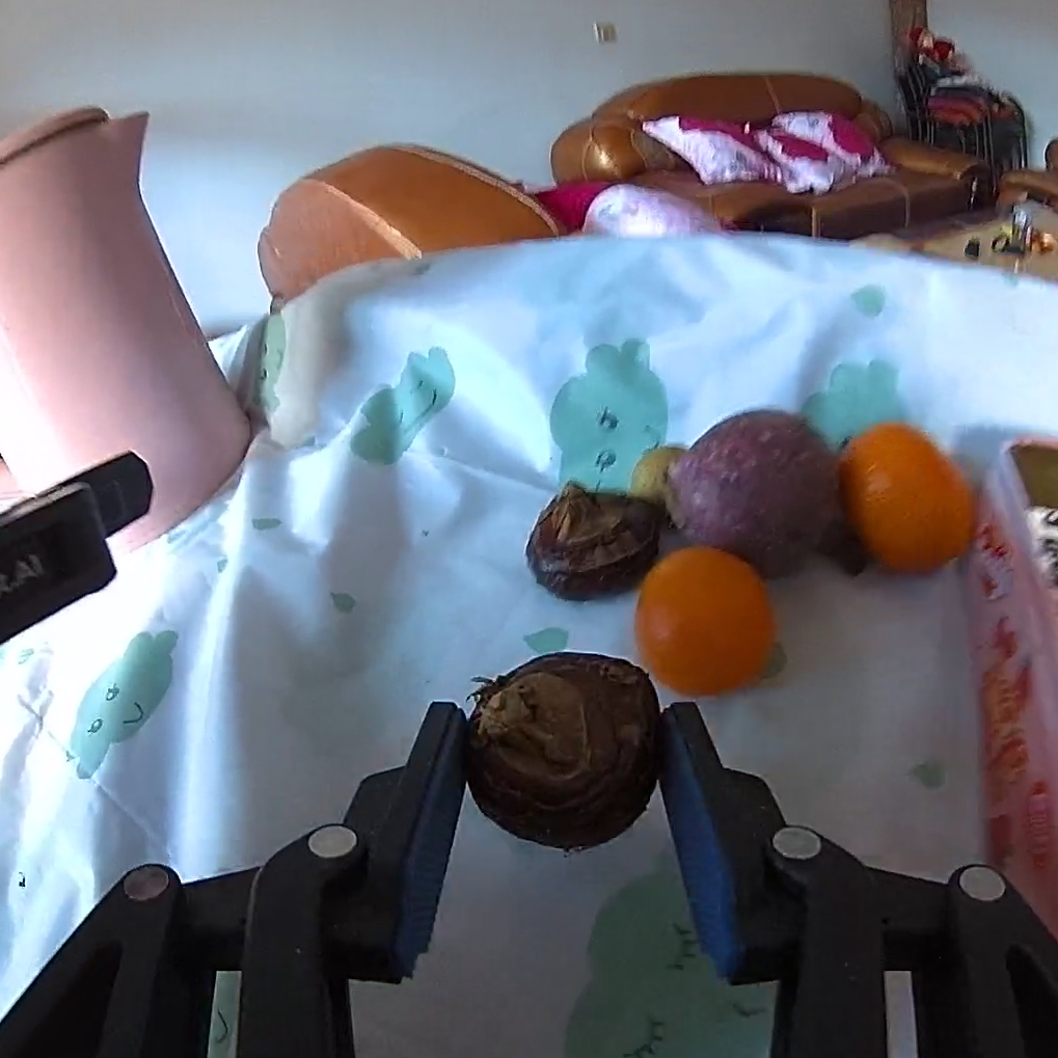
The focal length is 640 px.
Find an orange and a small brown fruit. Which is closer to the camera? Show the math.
Orange: at (703, 602), depth ≈ 15.1 cm
Small brown fruit: at (564, 733), depth ≈ 10.9 cm
Comparison: 10.9 < 15.1
Closer: small brown fruit
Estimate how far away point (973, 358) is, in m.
0.184
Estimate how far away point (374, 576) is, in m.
0.212
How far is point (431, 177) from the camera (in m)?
1.033
